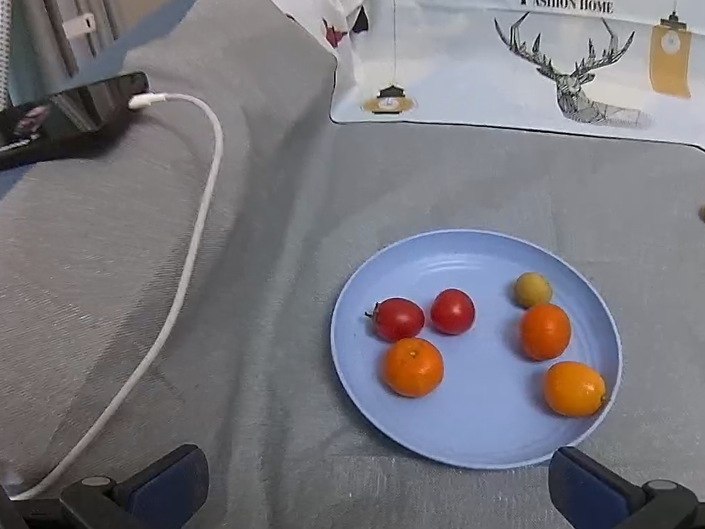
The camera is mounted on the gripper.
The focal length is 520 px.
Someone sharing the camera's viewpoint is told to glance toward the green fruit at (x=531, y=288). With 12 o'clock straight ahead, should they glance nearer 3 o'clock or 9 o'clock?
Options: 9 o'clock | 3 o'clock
3 o'clock

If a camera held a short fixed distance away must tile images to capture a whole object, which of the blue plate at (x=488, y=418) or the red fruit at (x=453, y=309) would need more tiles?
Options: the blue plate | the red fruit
the blue plate

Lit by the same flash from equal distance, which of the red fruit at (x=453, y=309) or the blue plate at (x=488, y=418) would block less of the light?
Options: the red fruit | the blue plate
the red fruit

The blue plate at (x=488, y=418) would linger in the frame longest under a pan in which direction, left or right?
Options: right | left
right

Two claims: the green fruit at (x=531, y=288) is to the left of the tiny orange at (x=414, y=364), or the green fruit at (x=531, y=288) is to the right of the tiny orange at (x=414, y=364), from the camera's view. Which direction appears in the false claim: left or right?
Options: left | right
left

